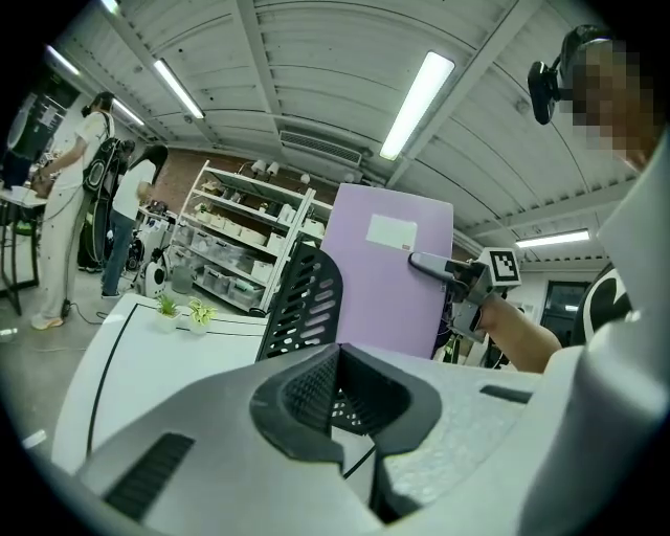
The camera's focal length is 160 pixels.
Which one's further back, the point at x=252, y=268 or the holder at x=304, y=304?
The point at x=252, y=268 is deeper.
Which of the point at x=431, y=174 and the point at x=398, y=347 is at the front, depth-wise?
The nearer one is the point at x=398, y=347.
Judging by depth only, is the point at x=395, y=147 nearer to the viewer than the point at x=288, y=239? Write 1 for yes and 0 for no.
1
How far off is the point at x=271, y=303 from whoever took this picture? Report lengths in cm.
Looks like 208 cm.
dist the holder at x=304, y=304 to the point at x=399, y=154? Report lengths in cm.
227 cm
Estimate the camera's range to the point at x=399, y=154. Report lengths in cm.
It's 172 cm away.
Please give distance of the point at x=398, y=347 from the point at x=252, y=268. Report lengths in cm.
It's about 216 cm.
